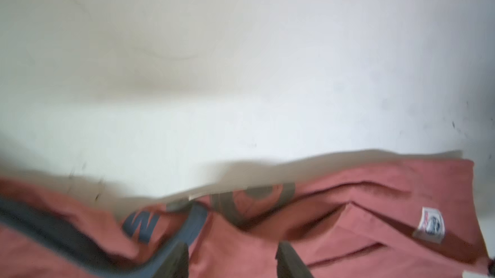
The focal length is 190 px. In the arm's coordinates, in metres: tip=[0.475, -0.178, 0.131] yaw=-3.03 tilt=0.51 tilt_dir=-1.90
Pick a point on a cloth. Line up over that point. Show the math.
Cloth: pixel (387, 253)
Spot straight below the gripper: (206, 195)
Offset right in the image ≈ 0.247 m
Offset up in the image ≈ -0.090 m
Image right, in the arm's axes = (cos(yaw), sin(yaw)) = (cos(-3.03), sin(-3.03)) = (-0.994, -0.111)
Image up, in the arm's axes = (-sin(yaw), cos(yaw)) = (0.111, -0.994)
Move = offset right × image right + offset up × image up = 0.247 × (-0.994, -0.111) + (-0.090) × (0.111, -0.994) = (-0.256, 0.062) m
Target = tip + move = (0.475, -0.178) + (-0.256, 0.062) = (0.219, -0.116) m
Distance to move = √((-0.256)² + 0.062²) = 0.263 m
Lined up before the move (within 0.02 m)? 0.263 ≥ 0.02, so no
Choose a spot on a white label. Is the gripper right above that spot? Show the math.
White label: pixel (430, 231)
Spot straight below the gripper: (206, 195)
Offset right in the image ≈ 0.291 m
Offset up in the image ≈ -0.058 m
Image right, in the arm's axes = (cos(yaw), sin(yaw)) = (cos(-3.03), sin(-3.03)) = (-0.994, -0.111)
Image up, in the arm's axes = (-sin(yaw), cos(yaw)) = (0.111, -0.994)
Move = offset right × image right + offset up × image up = 0.291 × (-0.994, -0.111) + (-0.058) × (0.111, -0.994) = (-0.296, 0.025) m
Target = tip + move = (0.475, -0.178) + (-0.296, 0.025) = (0.179, -0.153) m
Distance to move = √((-0.296)² + 0.025²) = 0.297 m
Lined up (within 0.02 m)? 0.297 ≥ 0.02, so no
